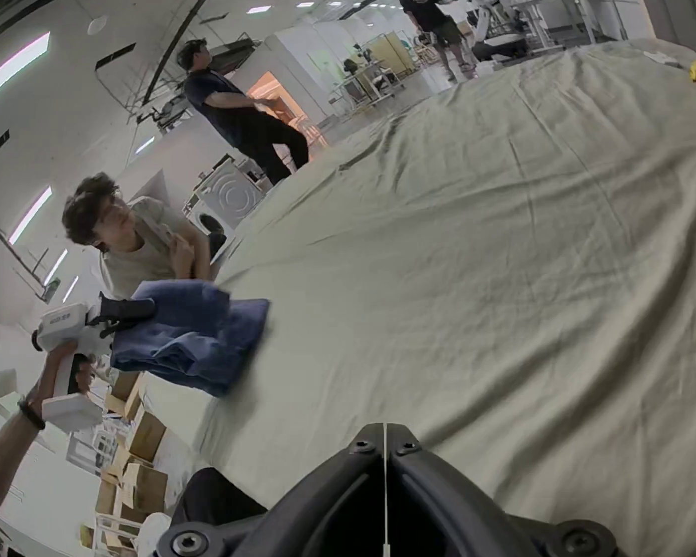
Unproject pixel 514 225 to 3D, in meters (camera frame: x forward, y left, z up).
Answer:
(0.242, -0.160, 0.056)

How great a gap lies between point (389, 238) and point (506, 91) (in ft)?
1.670

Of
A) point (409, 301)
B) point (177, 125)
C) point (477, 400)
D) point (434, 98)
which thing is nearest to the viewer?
point (477, 400)

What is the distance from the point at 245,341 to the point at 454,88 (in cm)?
91.9

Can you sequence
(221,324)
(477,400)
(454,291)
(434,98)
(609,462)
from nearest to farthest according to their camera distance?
(609,462), (477,400), (454,291), (221,324), (434,98)

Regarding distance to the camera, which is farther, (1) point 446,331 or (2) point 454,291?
(2) point 454,291

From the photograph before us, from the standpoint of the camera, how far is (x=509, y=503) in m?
0.108

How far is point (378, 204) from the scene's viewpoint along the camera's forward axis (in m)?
0.455

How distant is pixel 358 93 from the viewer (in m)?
5.827

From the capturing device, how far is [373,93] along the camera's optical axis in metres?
5.447

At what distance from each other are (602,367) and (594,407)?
2.7cm

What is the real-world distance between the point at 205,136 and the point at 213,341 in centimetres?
858.8

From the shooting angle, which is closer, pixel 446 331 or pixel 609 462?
pixel 609 462

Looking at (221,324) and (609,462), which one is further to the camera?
(221,324)

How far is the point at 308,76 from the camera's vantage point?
5836 mm

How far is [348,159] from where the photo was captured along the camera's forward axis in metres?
0.784

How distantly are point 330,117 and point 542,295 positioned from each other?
754.3 cm

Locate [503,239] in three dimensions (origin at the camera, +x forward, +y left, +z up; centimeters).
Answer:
(24.1, -14.6, 4.0)

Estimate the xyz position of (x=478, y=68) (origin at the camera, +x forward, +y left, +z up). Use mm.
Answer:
(2304, -1297, 2327)

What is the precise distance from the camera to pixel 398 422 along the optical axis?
19.2 cm

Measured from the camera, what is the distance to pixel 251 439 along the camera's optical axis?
0.285 m

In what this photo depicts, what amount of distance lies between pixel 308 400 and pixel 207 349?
17.7 cm

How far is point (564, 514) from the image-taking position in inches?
3.25
